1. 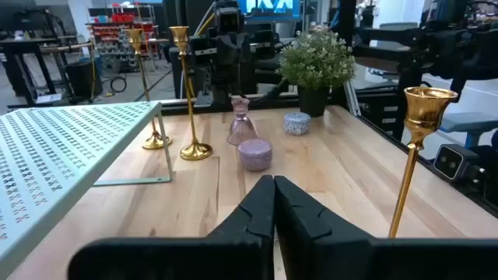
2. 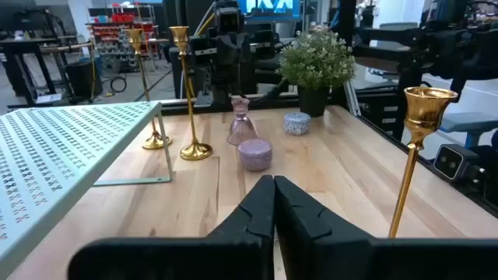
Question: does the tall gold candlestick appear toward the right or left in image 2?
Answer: right

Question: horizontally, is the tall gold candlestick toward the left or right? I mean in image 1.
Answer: right

